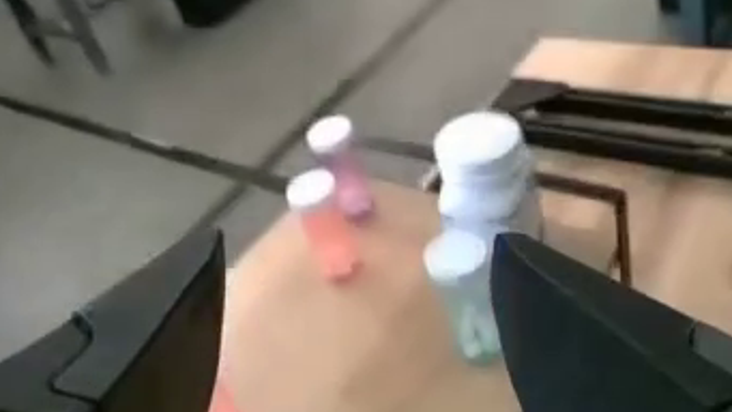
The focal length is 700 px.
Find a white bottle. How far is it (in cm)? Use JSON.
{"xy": [486, 202], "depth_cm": 30.8}
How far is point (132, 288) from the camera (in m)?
0.083
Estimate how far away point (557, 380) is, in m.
0.084
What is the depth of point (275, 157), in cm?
232.0
